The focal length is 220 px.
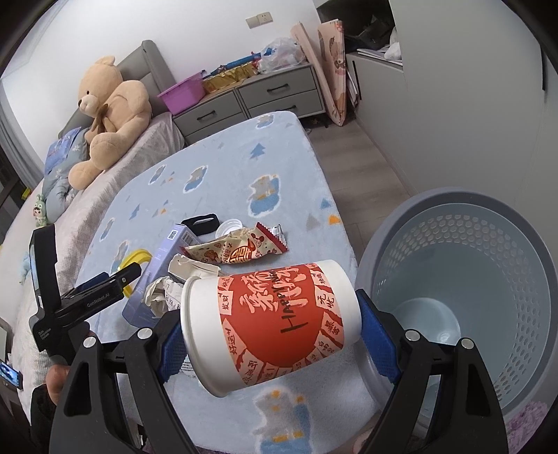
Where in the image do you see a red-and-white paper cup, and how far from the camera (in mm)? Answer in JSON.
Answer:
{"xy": [268, 324], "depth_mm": 83}

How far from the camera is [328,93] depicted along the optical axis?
41.44 inches

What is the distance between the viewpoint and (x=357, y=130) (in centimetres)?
115.3

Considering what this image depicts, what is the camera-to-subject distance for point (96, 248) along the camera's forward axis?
1.454 ft

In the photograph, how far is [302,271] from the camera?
103 mm

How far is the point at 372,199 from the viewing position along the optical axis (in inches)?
32.53

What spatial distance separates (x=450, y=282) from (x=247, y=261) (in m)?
0.338

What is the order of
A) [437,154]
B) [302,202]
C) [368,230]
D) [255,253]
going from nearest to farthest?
1. [255,253]
2. [302,202]
3. [437,154]
4. [368,230]

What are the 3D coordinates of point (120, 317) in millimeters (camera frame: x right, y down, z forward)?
(-263, 138, 263)

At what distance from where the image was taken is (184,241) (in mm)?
262

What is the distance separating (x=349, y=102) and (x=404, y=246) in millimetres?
1295

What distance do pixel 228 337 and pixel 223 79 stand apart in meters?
1.528

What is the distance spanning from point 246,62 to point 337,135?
77.7cm

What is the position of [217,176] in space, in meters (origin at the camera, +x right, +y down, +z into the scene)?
(-0.123, -0.113, 0.401)

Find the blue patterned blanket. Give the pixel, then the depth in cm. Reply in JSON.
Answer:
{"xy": [223, 182], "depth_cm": 38.0}

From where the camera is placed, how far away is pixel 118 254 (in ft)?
1.219

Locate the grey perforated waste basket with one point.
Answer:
(464, 300)

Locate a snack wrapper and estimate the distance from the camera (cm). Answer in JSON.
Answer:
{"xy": [237, 250], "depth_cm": 24.8}

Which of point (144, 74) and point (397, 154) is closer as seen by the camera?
point (397, 154)

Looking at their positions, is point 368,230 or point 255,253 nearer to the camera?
point 255,253

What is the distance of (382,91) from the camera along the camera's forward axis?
26.67 inches
